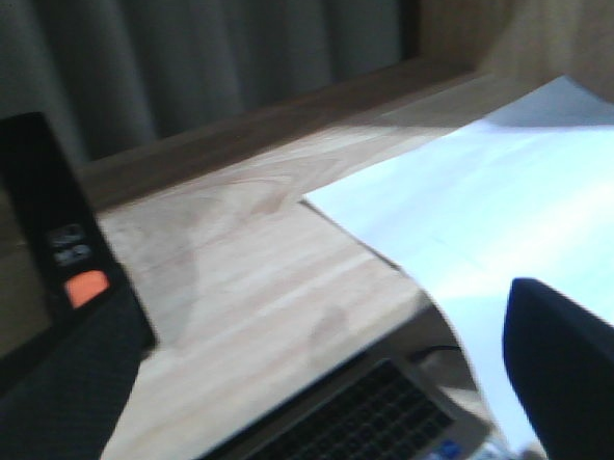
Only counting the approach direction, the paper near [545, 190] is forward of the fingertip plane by twenty-two centimetres.
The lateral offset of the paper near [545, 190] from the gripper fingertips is fifteen centimetres to the right.
